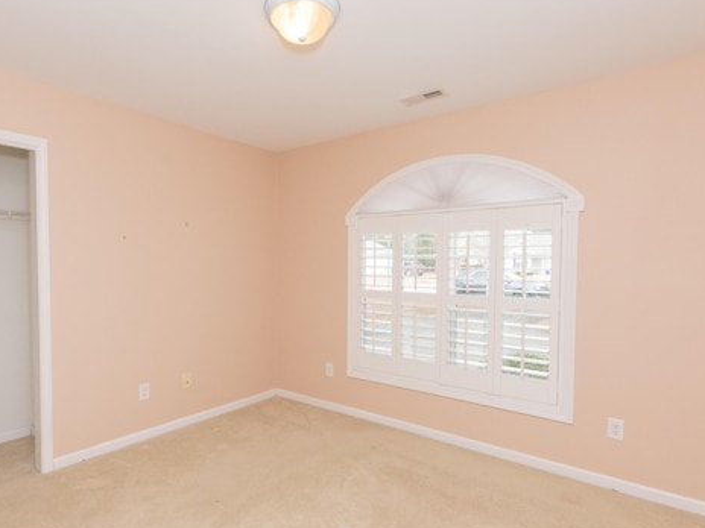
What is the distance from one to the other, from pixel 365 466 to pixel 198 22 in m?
2.77

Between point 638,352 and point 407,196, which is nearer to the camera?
point 638,352

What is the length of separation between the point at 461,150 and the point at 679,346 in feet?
5.89

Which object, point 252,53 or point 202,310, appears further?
point 202,310

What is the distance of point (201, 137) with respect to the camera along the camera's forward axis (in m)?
3.72

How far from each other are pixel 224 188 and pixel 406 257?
1721 millimetres

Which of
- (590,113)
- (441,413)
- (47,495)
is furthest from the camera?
(441,413)

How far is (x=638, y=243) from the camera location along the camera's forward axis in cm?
278

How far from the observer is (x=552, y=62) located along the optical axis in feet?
8.76

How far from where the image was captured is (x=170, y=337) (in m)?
3.48

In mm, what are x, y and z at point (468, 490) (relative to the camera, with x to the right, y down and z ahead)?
(683, 1360, 2714)

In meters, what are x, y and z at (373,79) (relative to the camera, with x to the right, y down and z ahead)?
(0.11, -1.13, 2.81)

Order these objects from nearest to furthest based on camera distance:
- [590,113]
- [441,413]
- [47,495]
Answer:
[47,495] < [590,113] < [441,413]

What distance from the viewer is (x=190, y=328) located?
3644mm

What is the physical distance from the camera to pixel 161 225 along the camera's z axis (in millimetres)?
3400

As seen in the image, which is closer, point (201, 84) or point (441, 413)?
point (201, 84)

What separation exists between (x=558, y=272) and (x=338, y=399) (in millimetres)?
2133

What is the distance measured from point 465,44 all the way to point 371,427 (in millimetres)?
2821

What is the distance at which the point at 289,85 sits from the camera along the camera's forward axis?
2.84 meters

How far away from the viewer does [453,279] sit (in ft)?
11.1

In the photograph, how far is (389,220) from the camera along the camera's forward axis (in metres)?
3.72

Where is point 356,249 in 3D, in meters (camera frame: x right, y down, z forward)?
(0.02, -0.12, 3.93)

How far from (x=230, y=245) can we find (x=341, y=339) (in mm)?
1326
